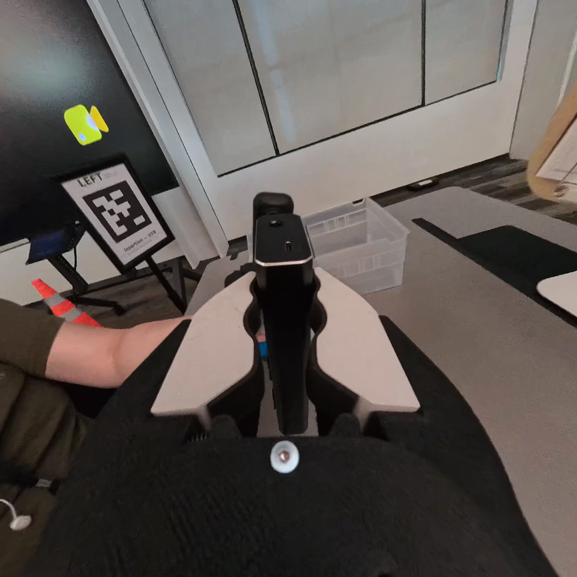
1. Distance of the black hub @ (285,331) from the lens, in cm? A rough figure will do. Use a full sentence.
Seen from the camera, the black hub @ (285,331) lies at a depth of 12 centimeters.
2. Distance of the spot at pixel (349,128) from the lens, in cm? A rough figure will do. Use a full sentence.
Seen from the camera, the spot at pixel (349,128) lies at a depth of 251 centimeters.
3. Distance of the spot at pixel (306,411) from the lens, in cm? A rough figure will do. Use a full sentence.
Seen from the camera, the spot at pixel (306,411) lies at a depth of 16 centimeters.
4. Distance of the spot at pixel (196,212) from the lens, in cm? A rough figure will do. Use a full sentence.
Seen from the camera, the spot at pixel (196,212) lies at a depth of 261 centimeters.
